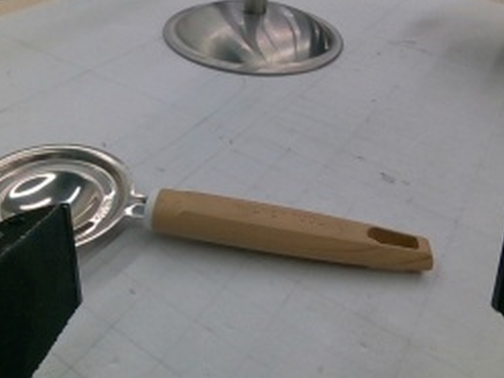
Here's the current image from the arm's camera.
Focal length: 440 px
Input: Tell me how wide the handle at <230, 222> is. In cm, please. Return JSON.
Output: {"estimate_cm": 2}
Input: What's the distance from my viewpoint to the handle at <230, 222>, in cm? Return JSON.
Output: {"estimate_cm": 18}
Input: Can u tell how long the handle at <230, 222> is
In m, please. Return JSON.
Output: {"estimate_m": 0.12}
